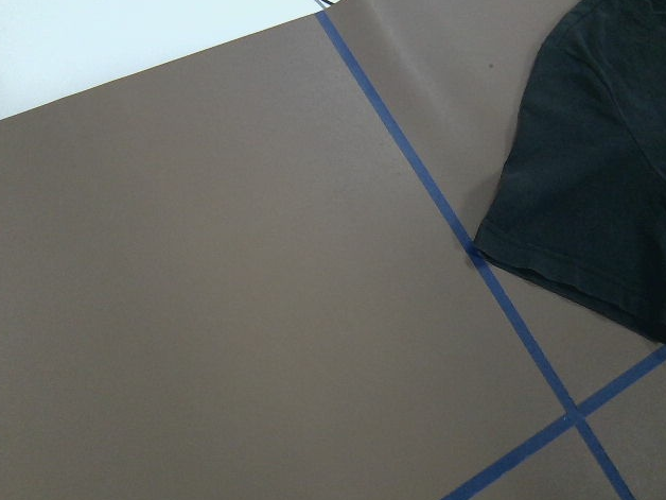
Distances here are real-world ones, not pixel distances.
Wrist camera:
Straight-line distance, the point at column 264, row 104 to the point at column 336, row 199? Reply in plain English.
Estimated: 10.3 centimetres.

What distance is the point at column 439, row 252 from the camera at? Reply in plain English.
It's 39.2 centimetres away.

What's the z-distance of the point at column 360, row 187 from the camera? Reply in plain English.
About 40.2 centimetres from the camera.

How far into the scene is the point at column 264, row 104, counting from the camera? Reply in plain English.
Approximately 41.5 centimetres.

Depth order question: does the point at column 371, row 233 come after the point at column 405, row 17 going away from the camera? Reply YES or NO.
NO

I need to know: is the point at column 450, row 155 over 19 centimetres from the camera? Reply YES or NO.
YES

What distance is the point at column 336, row 199 from the camera at? Reply in plain English.
Its depth is about 39.6 centimetres.

